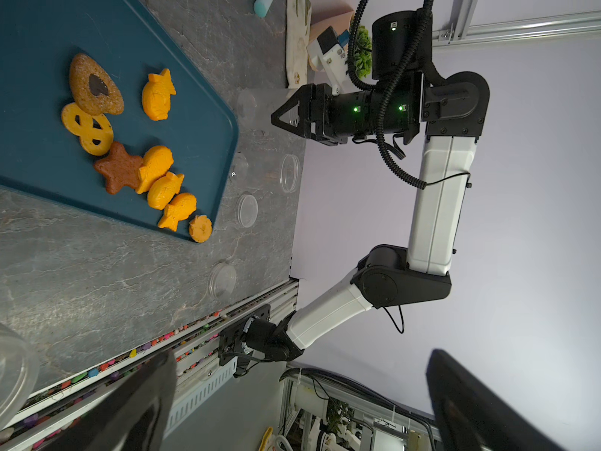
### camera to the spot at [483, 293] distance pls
Roughly 69.6 cm

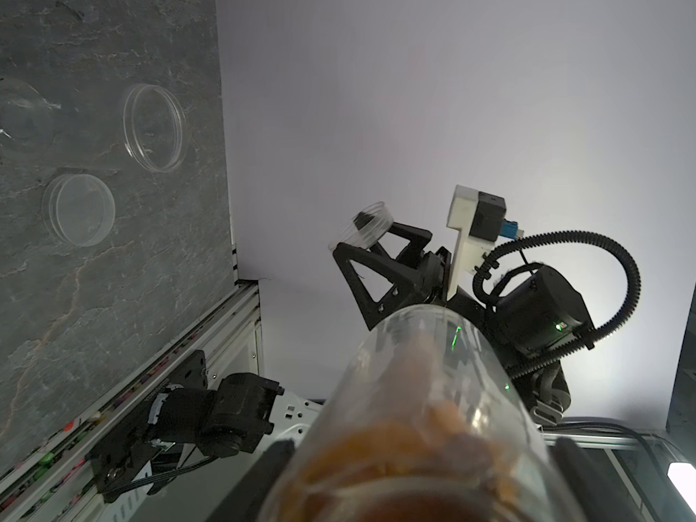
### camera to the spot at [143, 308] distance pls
Roughly 49.8 cm

